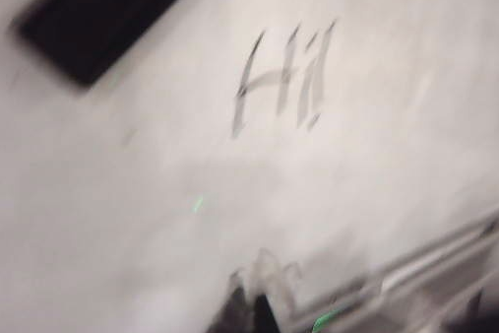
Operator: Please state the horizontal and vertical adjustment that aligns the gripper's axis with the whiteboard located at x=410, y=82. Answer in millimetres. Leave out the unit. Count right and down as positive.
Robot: +141, +123
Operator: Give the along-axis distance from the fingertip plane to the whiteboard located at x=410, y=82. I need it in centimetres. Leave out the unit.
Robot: 39.5
